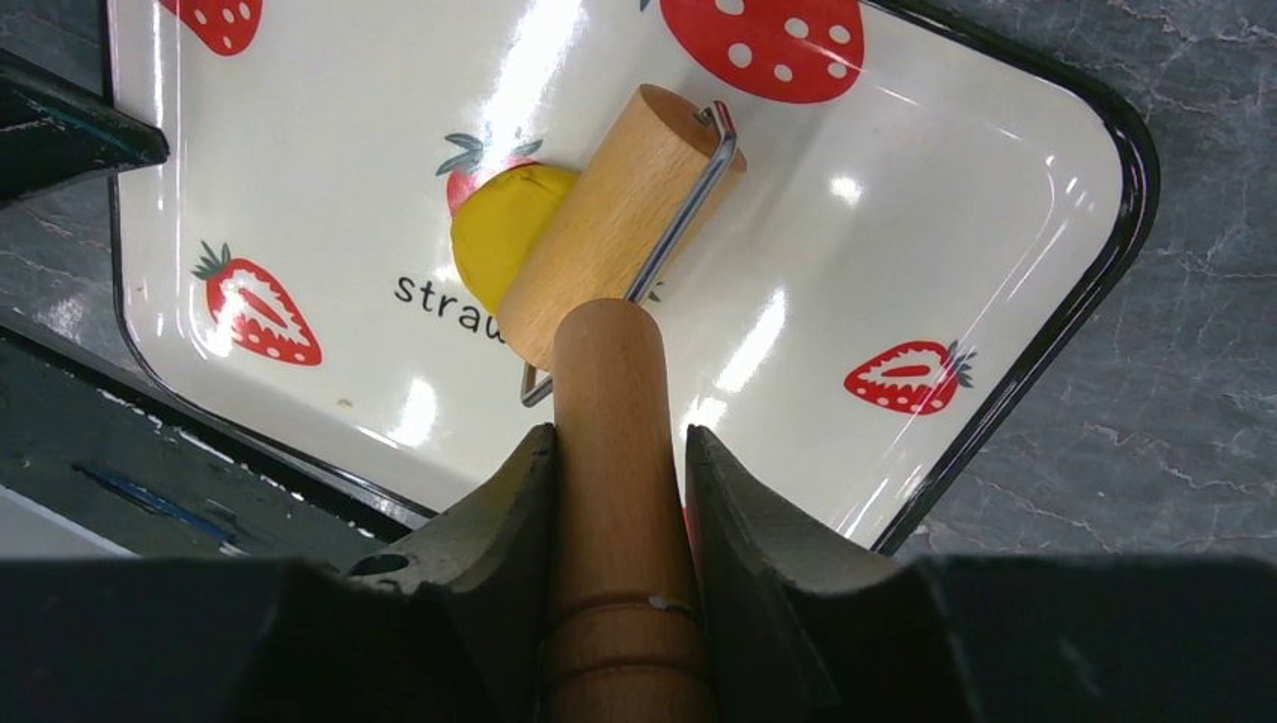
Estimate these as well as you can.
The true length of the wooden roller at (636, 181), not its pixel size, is 0.096 m.
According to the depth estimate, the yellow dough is 0.239 m from the camera.
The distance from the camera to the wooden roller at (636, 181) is 0.182 m.
